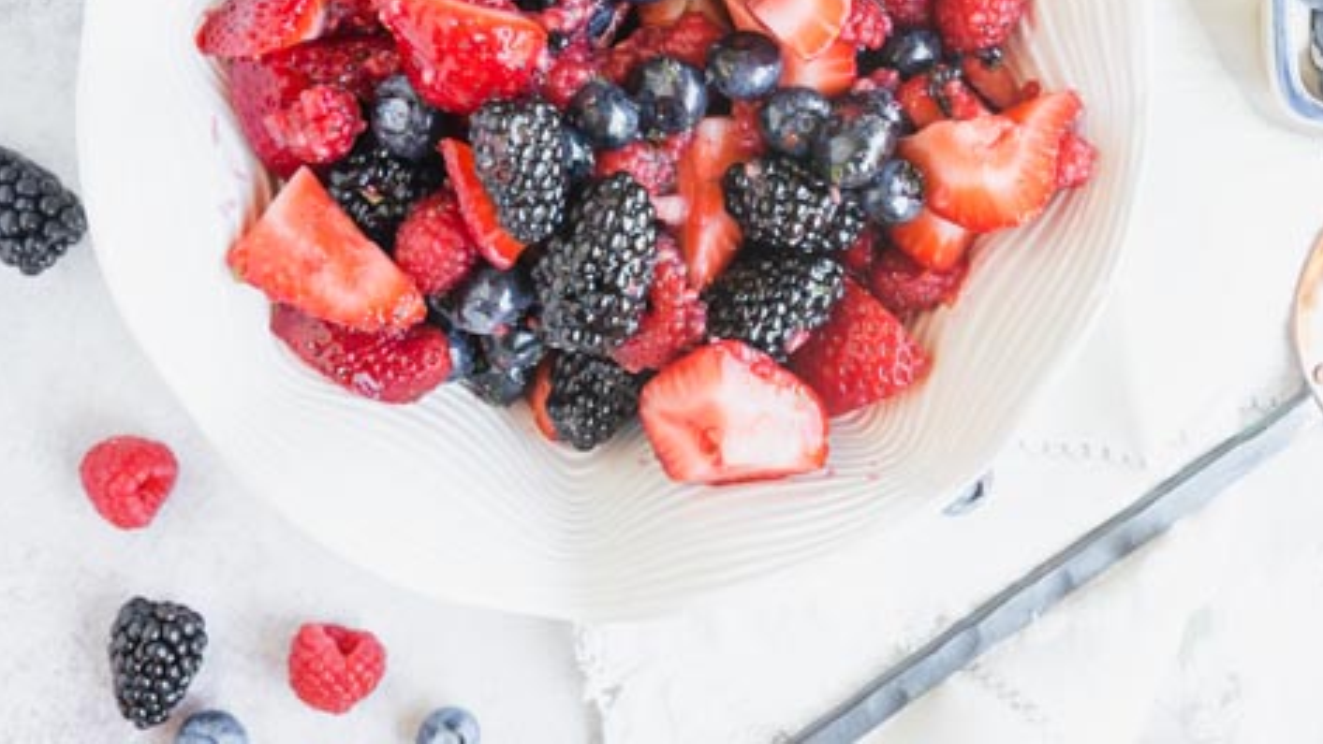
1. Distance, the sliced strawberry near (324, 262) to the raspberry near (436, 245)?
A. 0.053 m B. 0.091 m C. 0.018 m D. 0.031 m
C.
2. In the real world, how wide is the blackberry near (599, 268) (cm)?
1.8 cm
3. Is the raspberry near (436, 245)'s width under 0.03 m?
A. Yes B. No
A.
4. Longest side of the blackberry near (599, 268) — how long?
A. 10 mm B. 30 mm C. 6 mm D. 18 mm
B.
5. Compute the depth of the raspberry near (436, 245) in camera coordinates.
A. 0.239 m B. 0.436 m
B.
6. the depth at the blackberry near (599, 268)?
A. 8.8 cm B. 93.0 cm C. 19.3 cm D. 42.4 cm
D.
